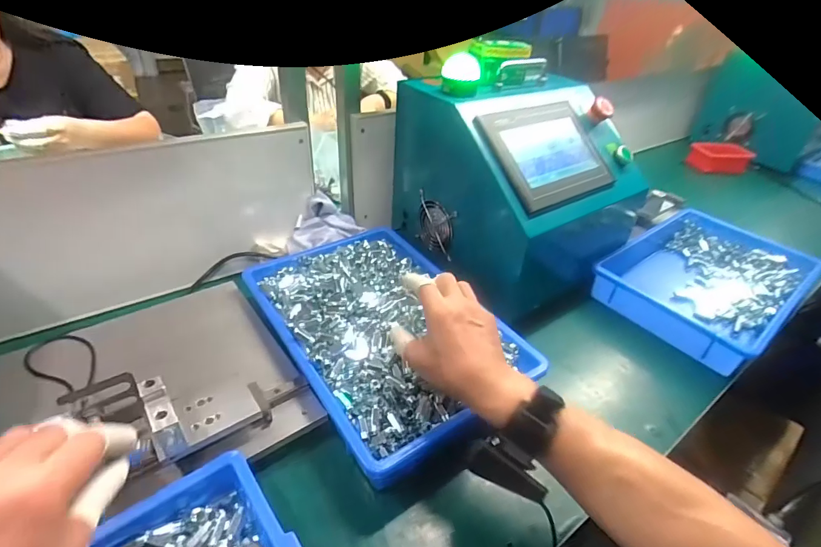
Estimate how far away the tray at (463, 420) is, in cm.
54.5
